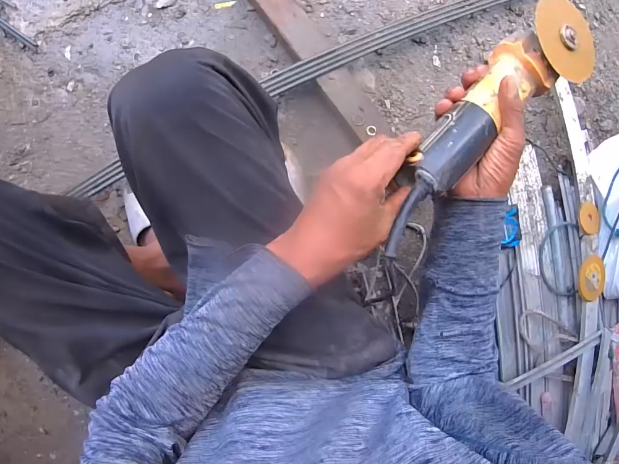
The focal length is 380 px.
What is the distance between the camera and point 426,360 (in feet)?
1.309

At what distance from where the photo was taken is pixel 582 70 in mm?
305

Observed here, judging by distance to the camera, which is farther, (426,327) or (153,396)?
(426,327)

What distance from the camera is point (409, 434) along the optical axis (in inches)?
10.25

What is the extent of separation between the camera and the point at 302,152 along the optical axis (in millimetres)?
763

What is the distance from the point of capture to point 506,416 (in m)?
0.294

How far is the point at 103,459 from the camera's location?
225 mm

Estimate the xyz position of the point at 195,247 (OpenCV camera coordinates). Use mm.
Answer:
(-104, 16, 341)

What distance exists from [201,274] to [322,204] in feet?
0.463

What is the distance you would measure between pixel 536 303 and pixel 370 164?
698 mm

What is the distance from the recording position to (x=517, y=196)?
0.751 metres

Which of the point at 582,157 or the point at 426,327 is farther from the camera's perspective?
the point at 582,157

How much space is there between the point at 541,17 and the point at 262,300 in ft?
1.267

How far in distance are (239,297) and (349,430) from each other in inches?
5.63

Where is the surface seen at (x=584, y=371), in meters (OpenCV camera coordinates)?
(0.622, 0.347, 0.664)

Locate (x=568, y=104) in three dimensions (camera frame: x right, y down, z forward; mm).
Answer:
(638, -293, 734)

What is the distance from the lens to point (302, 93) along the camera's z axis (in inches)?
30.42

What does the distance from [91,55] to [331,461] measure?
915 mm

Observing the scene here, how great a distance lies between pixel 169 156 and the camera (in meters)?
0.288

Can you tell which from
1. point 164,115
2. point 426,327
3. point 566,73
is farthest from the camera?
point 426,327

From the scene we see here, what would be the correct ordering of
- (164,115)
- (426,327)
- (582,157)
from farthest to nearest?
(582,157), (426,327), (164,115)

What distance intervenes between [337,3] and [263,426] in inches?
33.95

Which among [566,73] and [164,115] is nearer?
[164,115]
